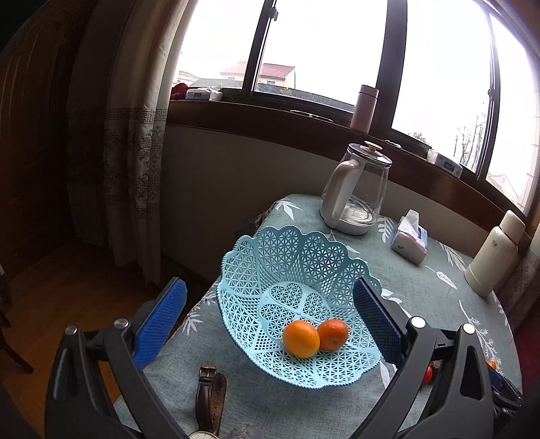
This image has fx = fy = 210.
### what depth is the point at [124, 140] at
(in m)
around 0.702 metres

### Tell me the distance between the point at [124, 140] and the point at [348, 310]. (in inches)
around 39.0 inches

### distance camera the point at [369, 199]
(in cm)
around 44.1 centimetres

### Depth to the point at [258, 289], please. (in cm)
around 25.8 centimetres

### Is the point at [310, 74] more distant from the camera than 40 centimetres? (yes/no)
yes

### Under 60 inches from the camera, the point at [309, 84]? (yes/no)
yes

